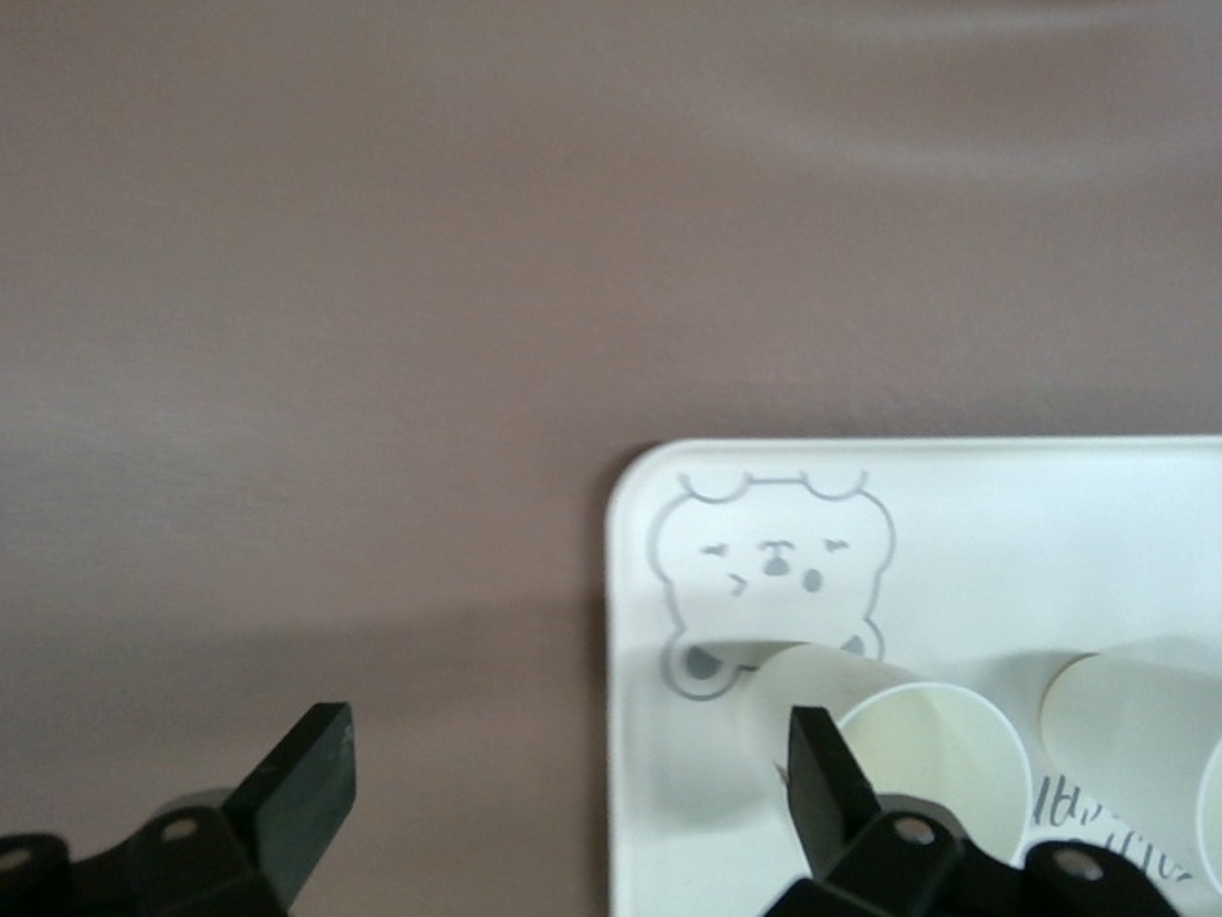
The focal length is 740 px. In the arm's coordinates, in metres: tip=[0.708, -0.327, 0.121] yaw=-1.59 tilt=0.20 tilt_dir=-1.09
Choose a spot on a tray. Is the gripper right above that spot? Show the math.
Tray: pixel (1032, 554)
Spot straight below the gripper: (536, 631)
Gap right in the image ≈ 0.213 m
Gap up in the image ≈ 0.021 m
Image right, in the arm's axes = (cos(yaw), sin(yaw)) = (cos(-1.59), sin(-1.59)) = (-0.019, -1.000)
Image up, in the arm's axes = (-sin(yaw), cos(yaw)) = (1.000, -0.019)
Move = gap right × image right + gap up × image up = 0.213 × (-0.019, -1.000) + 0.021 × (1.000, -0.019) = (0.017, -0.213) m
New position = tip + move = (0.708, -0.327) + (0.017, -0.213) = (0.725, -0.540) m
Distance to move = √(0.017² + (-0.213)²) = 0.214 m
Lined up (within 0.02 m)? 0.214 ≥ 0.02, so no
